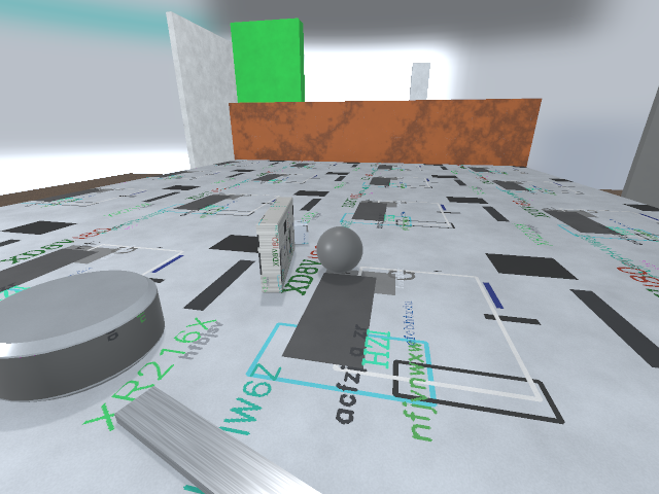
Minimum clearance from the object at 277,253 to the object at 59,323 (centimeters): 7.2
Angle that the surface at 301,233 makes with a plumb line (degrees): 0
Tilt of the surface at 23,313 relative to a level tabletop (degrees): 0
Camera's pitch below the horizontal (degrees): 21
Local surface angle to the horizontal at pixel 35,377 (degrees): 90
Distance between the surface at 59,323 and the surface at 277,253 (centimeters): 13.2
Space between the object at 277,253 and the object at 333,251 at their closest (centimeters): 2.7
